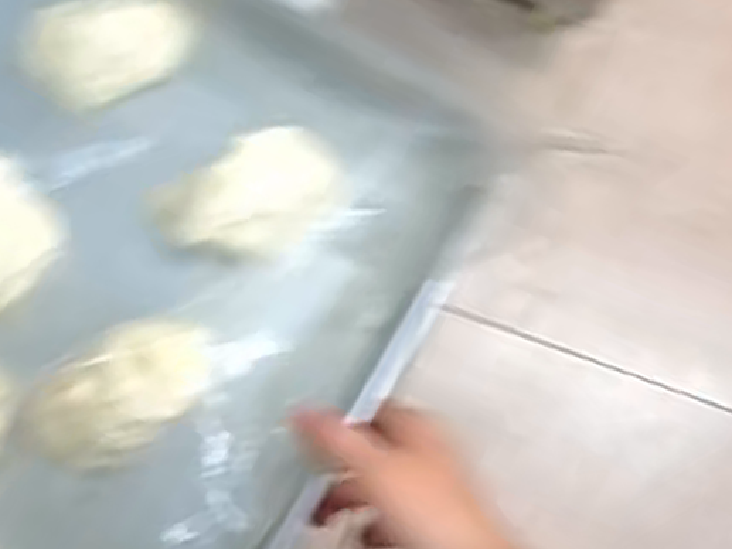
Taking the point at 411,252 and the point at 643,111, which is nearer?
the point at 411,252

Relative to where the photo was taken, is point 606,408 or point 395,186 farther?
point 606,408

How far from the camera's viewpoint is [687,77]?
5.013 ft

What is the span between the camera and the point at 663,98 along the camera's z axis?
1.53 meters

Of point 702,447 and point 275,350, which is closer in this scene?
point 275,350

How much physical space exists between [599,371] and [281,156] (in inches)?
38.22

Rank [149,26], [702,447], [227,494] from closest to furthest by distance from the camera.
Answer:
[227,494], [149,26], [702,447]

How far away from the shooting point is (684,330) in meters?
1.47

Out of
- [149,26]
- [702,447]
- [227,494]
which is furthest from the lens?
[702,447]

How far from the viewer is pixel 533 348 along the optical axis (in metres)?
1.43

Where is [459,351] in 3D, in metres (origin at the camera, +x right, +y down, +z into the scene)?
(0.121, 0.100, 1.417)

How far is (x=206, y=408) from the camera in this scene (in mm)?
522

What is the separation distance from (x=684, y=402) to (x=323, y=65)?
3.248ft

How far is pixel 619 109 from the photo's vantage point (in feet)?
5.00

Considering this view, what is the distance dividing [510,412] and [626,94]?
0.48 metres

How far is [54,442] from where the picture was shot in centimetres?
51.8

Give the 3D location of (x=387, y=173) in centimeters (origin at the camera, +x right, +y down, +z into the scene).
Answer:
(1.0, -5.0, 54.1)

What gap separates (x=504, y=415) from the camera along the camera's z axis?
141.3 centimetres

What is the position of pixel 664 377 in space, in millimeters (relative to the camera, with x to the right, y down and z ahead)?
(394, 136, 1455)

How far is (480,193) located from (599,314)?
96.5 cm

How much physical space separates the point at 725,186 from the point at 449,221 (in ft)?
3.56

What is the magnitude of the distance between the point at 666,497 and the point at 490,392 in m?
0.25

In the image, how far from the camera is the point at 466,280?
1.42 m
